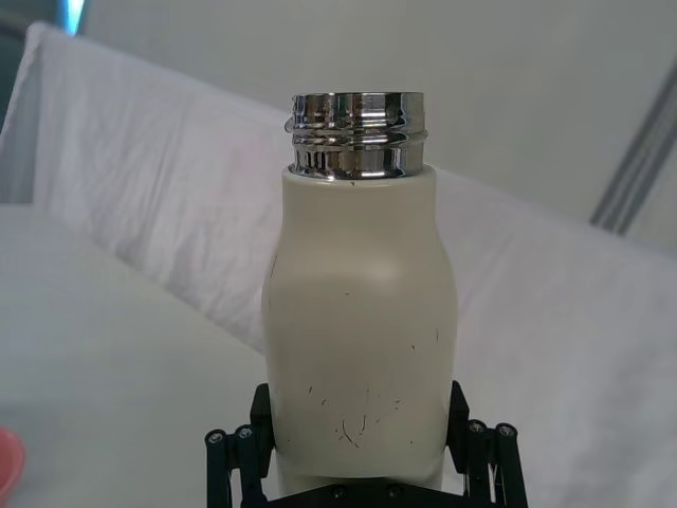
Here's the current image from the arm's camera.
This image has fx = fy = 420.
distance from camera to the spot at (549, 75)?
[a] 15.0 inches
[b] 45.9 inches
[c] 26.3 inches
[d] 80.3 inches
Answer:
c
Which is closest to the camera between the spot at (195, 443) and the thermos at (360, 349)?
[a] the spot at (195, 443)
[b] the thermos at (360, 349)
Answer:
b
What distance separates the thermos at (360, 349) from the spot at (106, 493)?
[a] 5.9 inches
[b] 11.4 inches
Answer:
b
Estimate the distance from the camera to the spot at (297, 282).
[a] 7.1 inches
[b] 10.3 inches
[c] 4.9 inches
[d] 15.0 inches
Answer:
c
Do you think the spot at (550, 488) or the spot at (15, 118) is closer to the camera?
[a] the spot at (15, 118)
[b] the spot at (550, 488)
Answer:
b
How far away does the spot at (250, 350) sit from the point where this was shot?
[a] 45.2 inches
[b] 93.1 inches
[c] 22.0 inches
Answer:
c
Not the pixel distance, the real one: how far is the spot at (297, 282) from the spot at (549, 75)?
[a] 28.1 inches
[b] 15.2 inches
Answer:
a
